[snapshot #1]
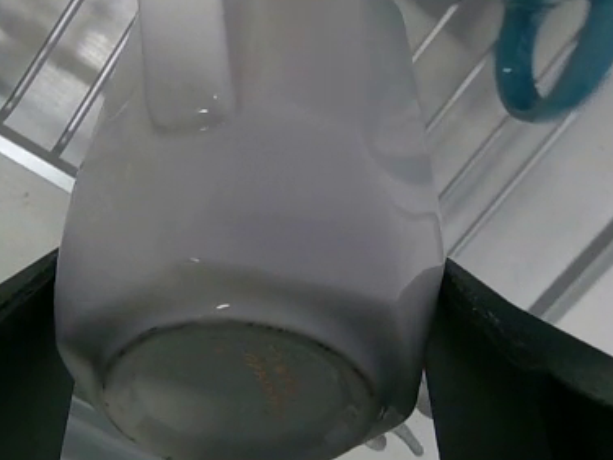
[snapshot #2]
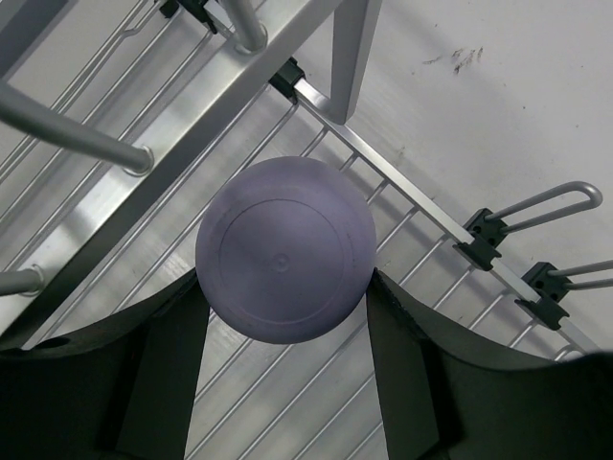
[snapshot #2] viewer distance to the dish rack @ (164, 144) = 64 mm
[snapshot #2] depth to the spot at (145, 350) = 87 mm
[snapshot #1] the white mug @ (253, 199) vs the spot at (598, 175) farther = the spot at (598, 175)
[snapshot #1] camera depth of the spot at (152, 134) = 105 mm
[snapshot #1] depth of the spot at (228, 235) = 96 mm
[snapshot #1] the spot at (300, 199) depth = 102 mm
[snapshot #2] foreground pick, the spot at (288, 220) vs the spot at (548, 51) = the spot at (288, 220)
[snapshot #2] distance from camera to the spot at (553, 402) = 42 mm
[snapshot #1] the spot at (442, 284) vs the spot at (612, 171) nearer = the spot at (442, 284)
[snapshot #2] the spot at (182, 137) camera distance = 65 mm
